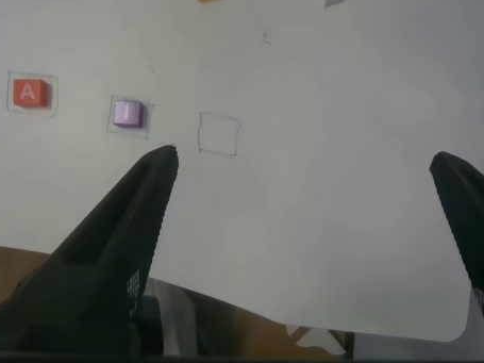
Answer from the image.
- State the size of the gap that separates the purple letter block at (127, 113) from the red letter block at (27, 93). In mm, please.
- 80 mm
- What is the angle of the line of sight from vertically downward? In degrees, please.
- 2 degrees
